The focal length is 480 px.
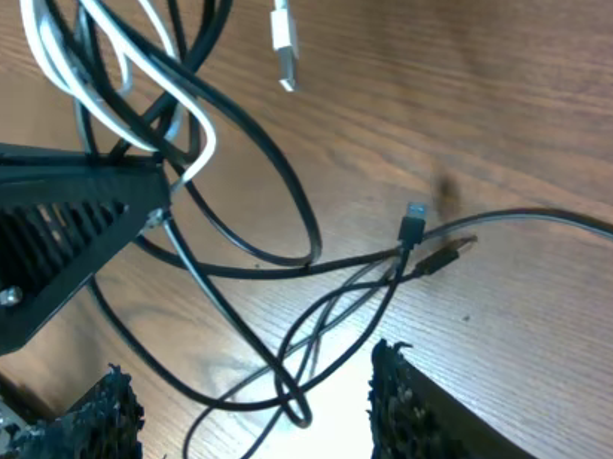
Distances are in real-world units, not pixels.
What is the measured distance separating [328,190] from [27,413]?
1.497ft

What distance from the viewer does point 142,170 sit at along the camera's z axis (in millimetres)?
161

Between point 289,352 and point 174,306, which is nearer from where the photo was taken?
point 289,352

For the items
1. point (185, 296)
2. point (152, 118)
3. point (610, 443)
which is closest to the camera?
point (152, 118)

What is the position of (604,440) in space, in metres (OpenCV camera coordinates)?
(0.188, 0.135, 0.337)

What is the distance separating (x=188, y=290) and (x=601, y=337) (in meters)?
0.33

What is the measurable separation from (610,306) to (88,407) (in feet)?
1.14

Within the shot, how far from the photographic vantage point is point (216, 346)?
1.480ft

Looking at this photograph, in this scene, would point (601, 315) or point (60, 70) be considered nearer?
point (60, 70)

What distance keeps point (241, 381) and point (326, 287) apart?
0.403 feet

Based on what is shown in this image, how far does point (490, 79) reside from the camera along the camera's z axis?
0.36m

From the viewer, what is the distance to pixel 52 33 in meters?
0.13

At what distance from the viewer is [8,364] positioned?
0.58 m

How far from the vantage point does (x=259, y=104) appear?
1.419 feet

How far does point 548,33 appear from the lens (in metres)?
0.35

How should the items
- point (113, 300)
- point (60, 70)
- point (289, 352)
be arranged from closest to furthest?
point (60, 70) < point (289, 352) < point (113, 300)

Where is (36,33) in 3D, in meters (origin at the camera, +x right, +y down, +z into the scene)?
(-0.075, -0.055, 0.124)

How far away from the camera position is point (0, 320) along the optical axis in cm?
14.8

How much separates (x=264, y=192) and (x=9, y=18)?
17.63 inches

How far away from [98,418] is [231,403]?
39.9 centimetres

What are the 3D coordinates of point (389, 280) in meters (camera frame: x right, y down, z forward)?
(0.062, 0.039, 0.388)

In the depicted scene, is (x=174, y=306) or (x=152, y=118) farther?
(x=174, y=306)

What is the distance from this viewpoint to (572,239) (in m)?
0.34
